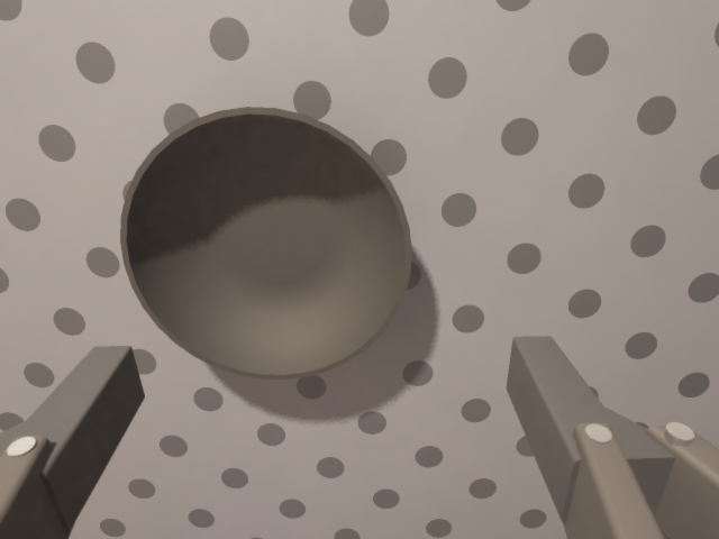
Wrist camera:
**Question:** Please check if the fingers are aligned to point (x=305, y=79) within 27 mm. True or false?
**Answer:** false

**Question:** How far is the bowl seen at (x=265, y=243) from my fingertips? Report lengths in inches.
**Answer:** Around 6.1 in to the bowl seen at (x=265, y=243).

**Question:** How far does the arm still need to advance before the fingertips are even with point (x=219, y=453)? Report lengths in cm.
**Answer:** 14.2 cm forward.

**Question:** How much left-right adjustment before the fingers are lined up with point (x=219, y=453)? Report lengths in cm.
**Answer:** Around 8.3 cm to the left.

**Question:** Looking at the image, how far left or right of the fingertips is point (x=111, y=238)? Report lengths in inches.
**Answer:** About 5.0 in to the left.

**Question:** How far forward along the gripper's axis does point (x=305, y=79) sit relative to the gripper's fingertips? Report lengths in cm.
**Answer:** 15.5 cm from the fingertips.

